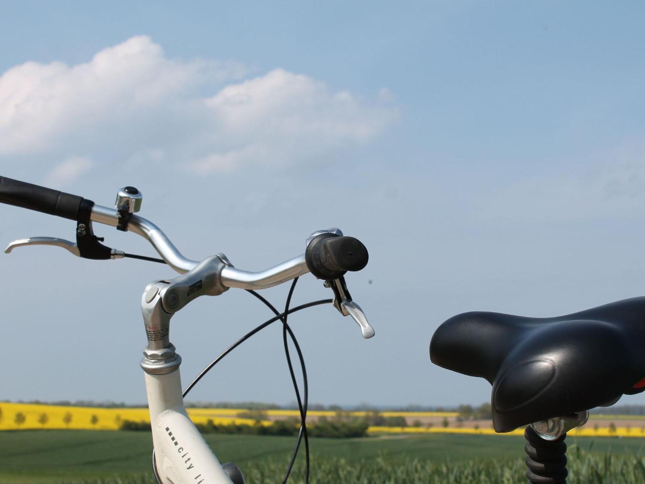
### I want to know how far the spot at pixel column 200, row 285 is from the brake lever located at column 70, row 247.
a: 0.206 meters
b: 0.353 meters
a

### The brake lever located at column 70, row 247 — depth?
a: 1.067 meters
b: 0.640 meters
a

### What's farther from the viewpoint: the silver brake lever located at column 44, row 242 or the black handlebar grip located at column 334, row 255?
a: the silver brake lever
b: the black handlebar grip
a

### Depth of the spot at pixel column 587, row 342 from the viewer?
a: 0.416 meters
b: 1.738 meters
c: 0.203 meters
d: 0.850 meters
d

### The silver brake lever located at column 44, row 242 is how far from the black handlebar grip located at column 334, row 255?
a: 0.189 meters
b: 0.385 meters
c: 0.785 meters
b

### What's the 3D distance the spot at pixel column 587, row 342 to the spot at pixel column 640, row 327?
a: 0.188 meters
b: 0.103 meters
b

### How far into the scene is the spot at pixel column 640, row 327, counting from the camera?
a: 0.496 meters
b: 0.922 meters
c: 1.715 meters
b

